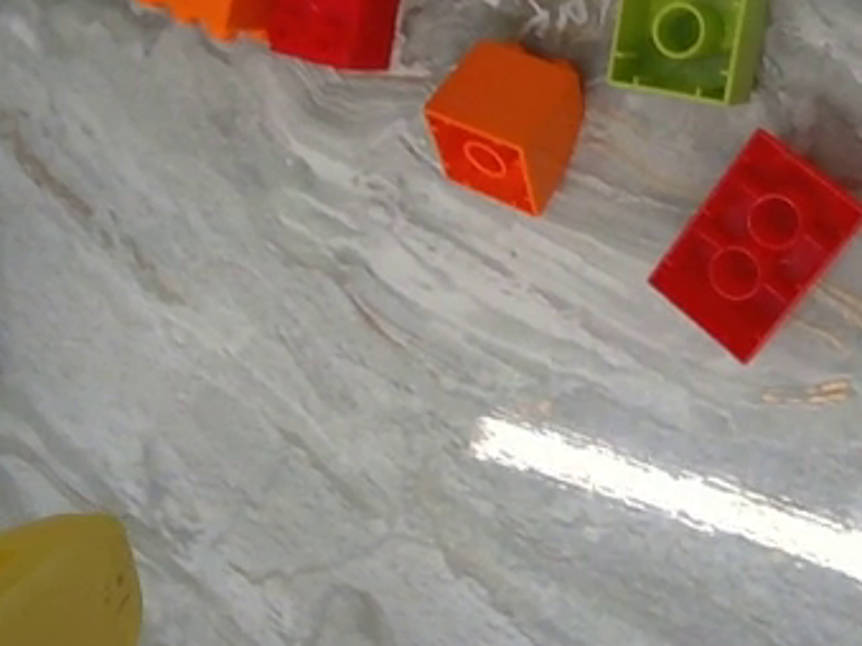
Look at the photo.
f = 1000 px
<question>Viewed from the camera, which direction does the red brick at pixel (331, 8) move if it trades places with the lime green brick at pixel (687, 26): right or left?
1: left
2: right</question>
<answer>2</answer>
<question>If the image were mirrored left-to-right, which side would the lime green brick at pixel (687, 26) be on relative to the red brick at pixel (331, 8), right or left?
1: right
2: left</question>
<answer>2</answer>
